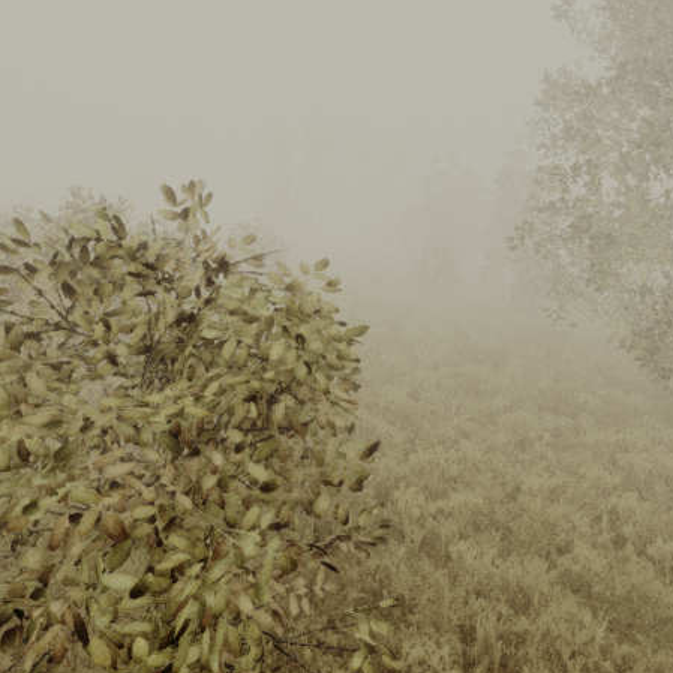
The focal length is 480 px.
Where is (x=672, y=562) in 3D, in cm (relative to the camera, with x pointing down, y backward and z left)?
(241, -542, -364)

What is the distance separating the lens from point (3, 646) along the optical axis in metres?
2.40

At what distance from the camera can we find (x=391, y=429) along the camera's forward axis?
7.57m

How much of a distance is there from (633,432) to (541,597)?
427 cm

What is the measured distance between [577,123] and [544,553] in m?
8.47

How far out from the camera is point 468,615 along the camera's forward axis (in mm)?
4720

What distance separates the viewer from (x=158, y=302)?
125 inches

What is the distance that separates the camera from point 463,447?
7.49 m

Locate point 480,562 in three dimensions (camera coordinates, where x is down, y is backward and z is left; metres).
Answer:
(2.29, -5.21, -1.49)

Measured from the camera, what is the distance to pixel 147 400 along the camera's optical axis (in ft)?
8.38

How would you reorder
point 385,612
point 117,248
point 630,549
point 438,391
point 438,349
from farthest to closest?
point 438,349 > point 438,391 > point 630,549 > point 385,612 > point 117,248

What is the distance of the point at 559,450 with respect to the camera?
7.77 meters

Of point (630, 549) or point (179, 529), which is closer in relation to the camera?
point (179, 529)

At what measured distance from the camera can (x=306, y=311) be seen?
3.24m

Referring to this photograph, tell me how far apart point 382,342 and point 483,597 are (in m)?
8.76

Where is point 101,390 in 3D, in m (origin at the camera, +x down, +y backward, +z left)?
(0.92, -8.91, 4.23)

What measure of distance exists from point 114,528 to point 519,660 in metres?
3.93

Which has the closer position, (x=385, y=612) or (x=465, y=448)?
(x=385, y=612)

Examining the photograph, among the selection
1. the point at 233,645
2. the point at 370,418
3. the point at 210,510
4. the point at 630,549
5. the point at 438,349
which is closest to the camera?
the point at 233,645

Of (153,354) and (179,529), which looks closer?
(179,529)

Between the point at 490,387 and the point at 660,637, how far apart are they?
19.2ft
